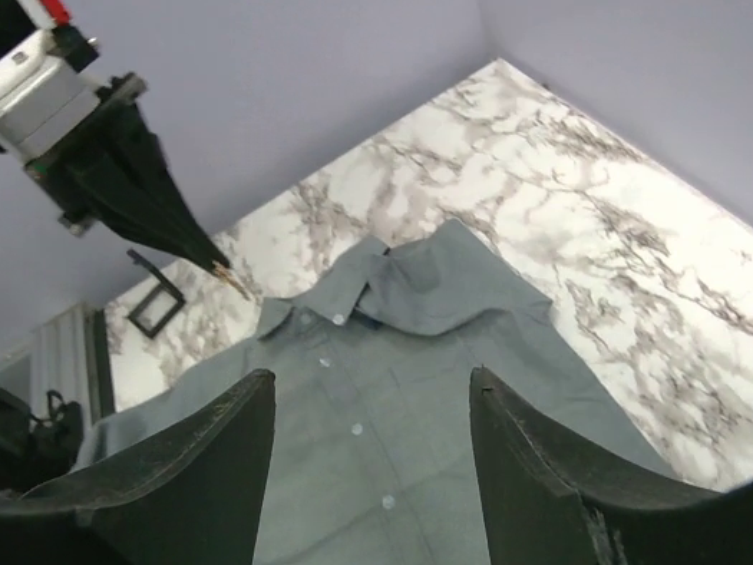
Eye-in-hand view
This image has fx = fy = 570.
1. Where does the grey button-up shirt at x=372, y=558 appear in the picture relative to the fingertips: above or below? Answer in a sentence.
The grey button-up shirt at x=372, y=558 appears below the fingertips in the picture.
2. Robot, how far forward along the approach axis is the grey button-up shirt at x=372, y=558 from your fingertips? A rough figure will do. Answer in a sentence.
The fingertips would come level with the grey button-up shirt at x=372, y=558 after a forward move of 0.07 metres.
